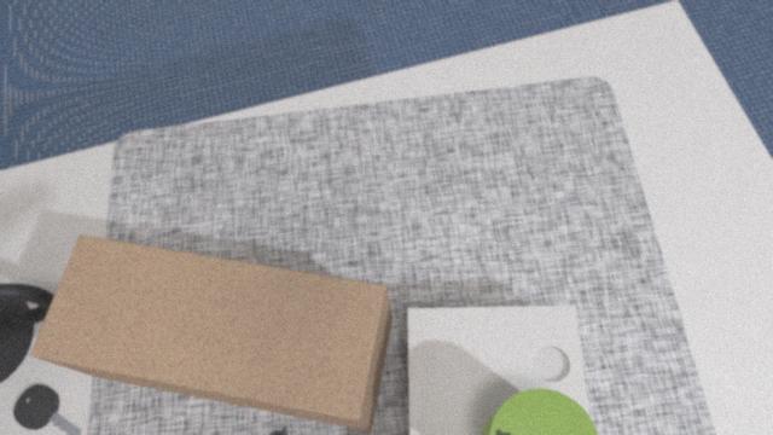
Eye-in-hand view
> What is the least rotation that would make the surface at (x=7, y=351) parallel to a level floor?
90 deg
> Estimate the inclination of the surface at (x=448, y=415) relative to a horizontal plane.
0 deg
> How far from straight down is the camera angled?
24 deg
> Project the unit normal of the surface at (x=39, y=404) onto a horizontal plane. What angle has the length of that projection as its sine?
0 deg
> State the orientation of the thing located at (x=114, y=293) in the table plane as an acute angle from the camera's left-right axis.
11 deg
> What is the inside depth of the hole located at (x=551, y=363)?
0.4 centimetres
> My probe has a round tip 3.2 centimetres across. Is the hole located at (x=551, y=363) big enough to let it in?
No
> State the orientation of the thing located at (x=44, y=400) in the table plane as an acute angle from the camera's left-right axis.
30 deg
